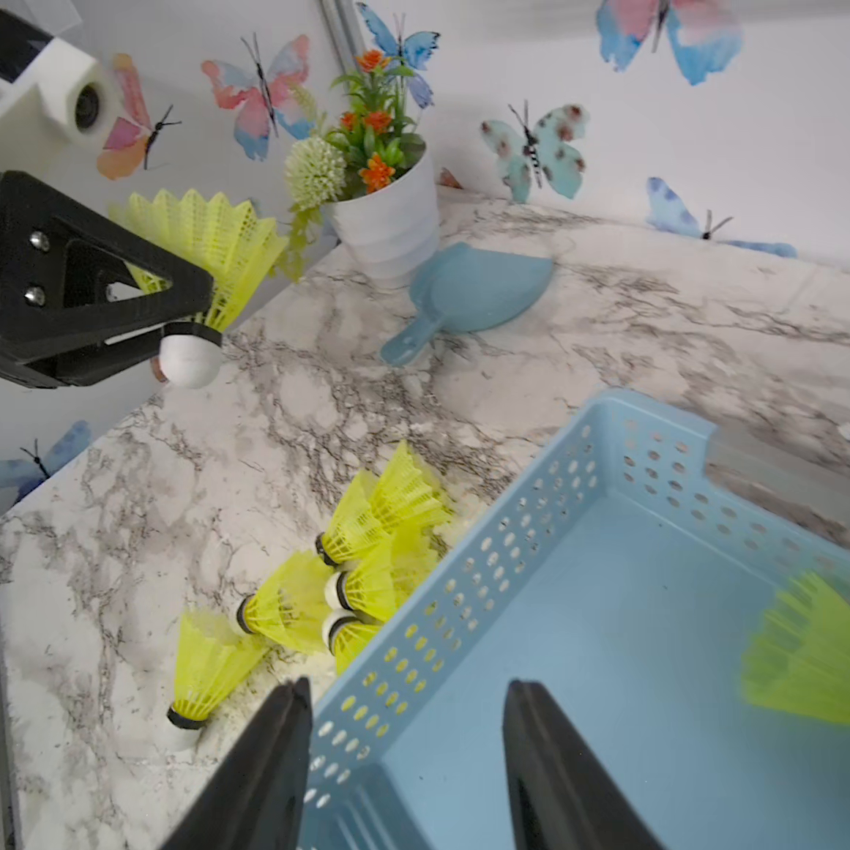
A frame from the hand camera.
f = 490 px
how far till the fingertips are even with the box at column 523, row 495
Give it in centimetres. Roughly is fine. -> 18 centimetres
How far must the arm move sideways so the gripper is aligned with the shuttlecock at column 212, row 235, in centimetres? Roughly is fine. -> 8 centimetres left
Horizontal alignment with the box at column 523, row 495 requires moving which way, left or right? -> right
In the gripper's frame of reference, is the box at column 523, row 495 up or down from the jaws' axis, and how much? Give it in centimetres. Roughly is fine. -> 7 centimetres down
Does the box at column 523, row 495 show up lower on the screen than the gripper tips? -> no
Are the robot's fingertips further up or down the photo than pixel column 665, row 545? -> down
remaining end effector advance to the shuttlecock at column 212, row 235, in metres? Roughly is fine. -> 0.16 metres
